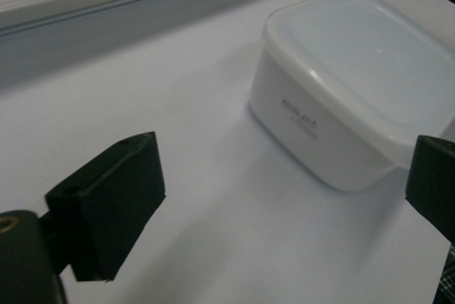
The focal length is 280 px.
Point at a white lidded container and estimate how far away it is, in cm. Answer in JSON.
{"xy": [351, 95], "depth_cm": 13.3}
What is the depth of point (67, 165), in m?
0.142
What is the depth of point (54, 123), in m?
0.153
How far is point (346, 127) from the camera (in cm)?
13.9
